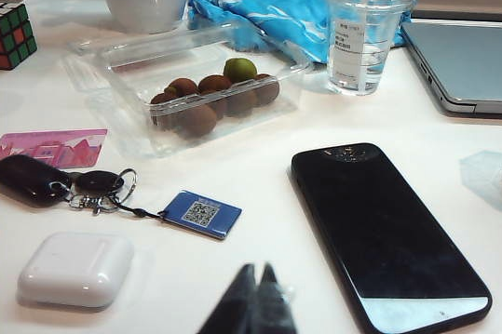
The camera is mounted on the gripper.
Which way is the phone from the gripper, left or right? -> right
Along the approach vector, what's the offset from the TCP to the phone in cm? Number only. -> 14.4
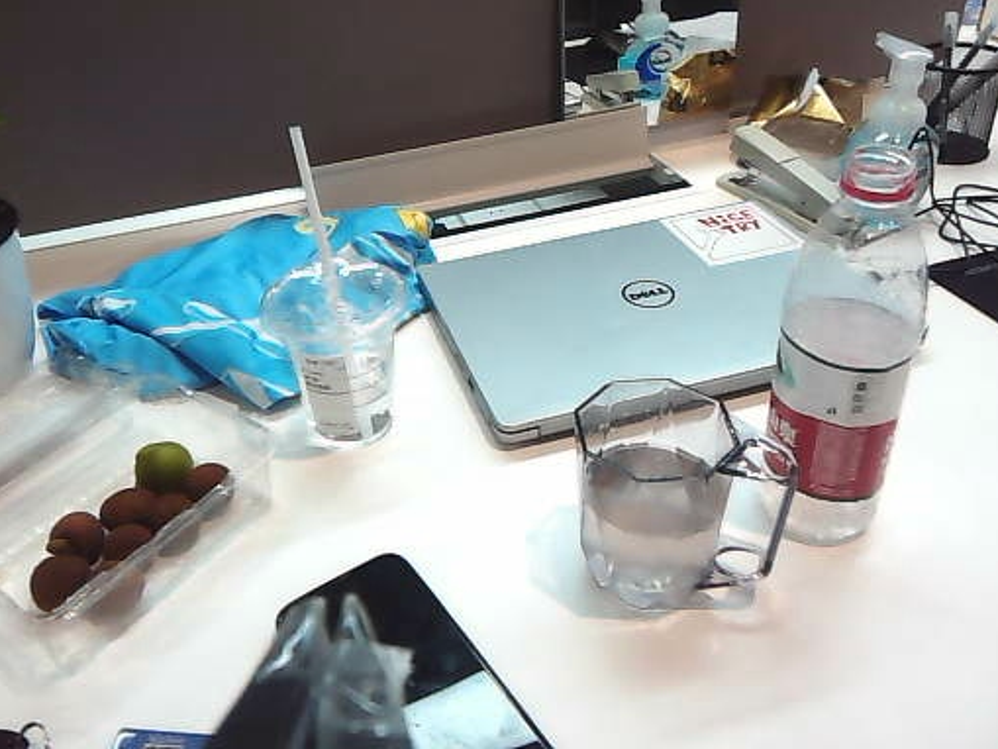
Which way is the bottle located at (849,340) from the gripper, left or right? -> right
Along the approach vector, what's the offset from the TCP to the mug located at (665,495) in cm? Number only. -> 25.8
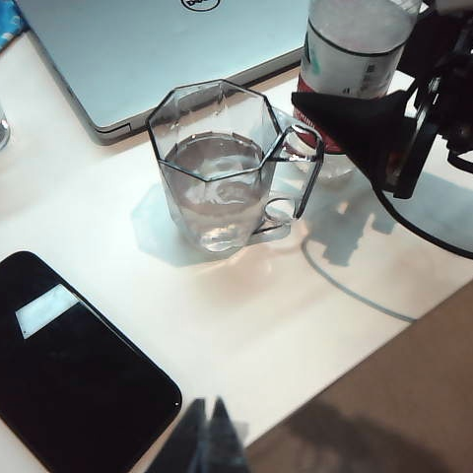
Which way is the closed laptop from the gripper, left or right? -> left
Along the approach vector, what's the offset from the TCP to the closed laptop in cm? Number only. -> 38.7
